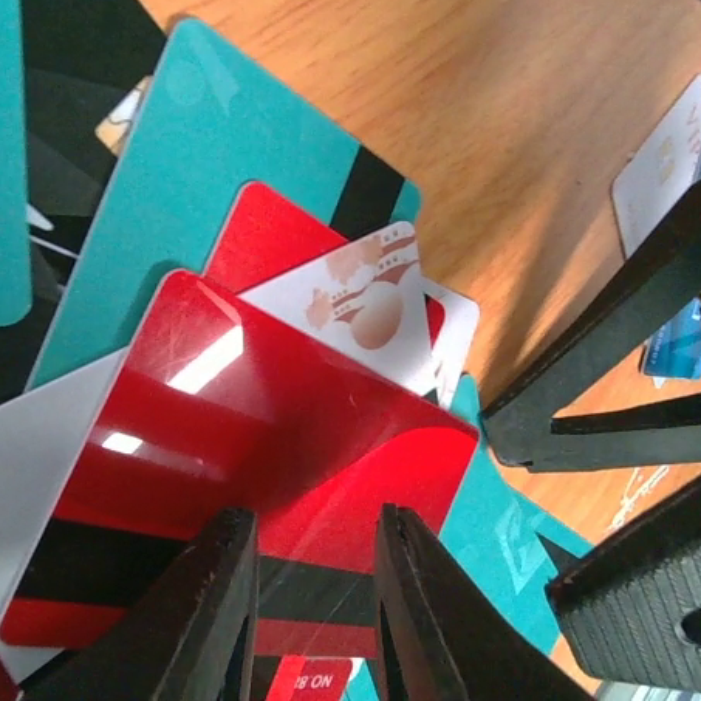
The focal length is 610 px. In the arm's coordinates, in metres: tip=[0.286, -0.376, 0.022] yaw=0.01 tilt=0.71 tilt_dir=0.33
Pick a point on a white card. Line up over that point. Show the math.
White card: at (355, 299)
Going straight down, the gripper lands at: (276, 511)
Error right in the image ≈ 0.017 m
Error up in the image ≈ 0.035 m
Image right, in the arm's axes = (cos(yaw), sin(yaw)) = (cos(0.01), sin(0.01)) = (1.000, 0.010)
Image up, in the arm's axes = (-sin(yaw), cos(yaw)) = (-0.010, 1.000)
Move = error right · image right + error up · image up = 0.017 · (1.000, 0.010) + 0.035 · (-0.010, 1.000) = (0.017, 0.035) m
New position = tip + move = (0.286, -0.376) + (0.017, 0.035) = (0.303, -0.341) m
Distance to move = √(0.017² + 0.035²) = 0.039 m
Lined up already (within 0.02 m)? 0.039 ≥ 0.02, so no
